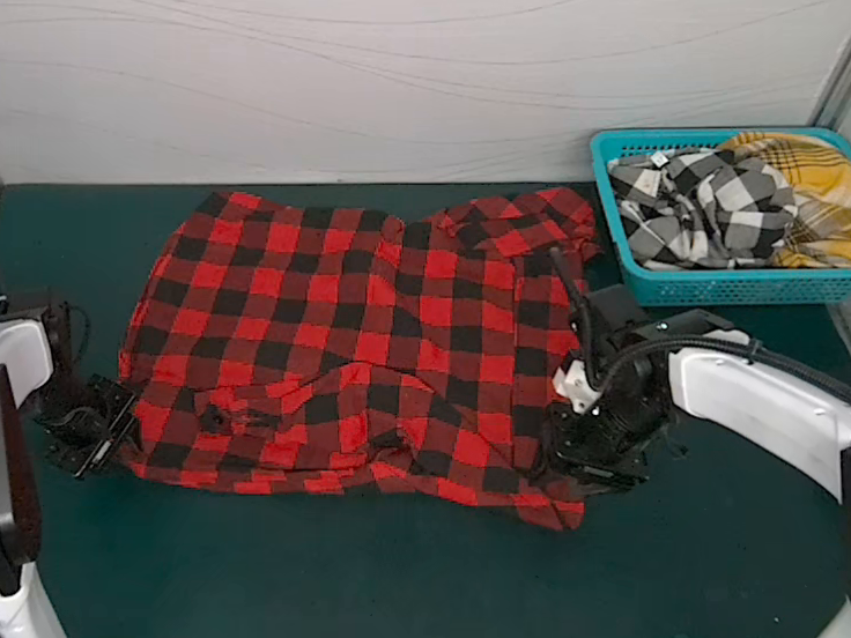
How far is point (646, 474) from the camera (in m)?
0.823
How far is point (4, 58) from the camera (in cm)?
109.9
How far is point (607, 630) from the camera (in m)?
0.847
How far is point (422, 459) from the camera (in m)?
0.927
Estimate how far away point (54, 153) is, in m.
1.232
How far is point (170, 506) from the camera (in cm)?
94.3
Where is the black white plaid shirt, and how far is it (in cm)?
(678, 208), 112.6 cm
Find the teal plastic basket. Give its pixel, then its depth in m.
(609, 147), 1.179 m
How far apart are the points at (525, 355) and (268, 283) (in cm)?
34.7
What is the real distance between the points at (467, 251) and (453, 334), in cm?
14.1
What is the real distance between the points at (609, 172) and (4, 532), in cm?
89.6
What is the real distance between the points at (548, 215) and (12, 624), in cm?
85.5
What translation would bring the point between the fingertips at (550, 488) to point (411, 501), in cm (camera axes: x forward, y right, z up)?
2.8, -14.7, -2.1
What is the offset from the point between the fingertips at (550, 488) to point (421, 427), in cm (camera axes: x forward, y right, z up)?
6.1, -13.3, 5.3
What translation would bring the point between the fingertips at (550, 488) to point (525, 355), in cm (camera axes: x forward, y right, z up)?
14.4, 0.1, 12.5
